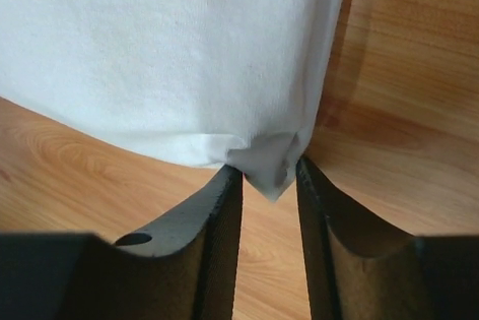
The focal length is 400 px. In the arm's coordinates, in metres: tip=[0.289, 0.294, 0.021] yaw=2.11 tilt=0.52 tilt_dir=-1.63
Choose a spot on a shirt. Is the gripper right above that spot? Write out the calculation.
Shirt: pixel (276, 161)
Going straight down, the gripper lands at: (270, 166)
Error right in the picture ≈ 0.008 m
Error up in the picture ≈ 0.013 m
Picture right, in the arm's axes = (cos(yaw), sin(yaw)) = (cos(2.11), sin(2.11)) = (-0.513, 0.858)
Picture up, in the arm's axes = (-sin(yaw), cos(yaw)) = (-0.858, -0.513)
Move = error right × picture right + error up × picture up = 0.008 × (-0.513, 0.858) + 0.013 × (-0.858, -0.513) = (-0.015, 0.000) m
Target = tip + move = (0.289, 0.294) + (-0.015, 0.000) = (0.274, 0.294) m
Distance to move = √((-0.015)² + 0.000²) = 0.015 m
Lined up (within 0.02 m)? 0.015 < 0.02, so yes
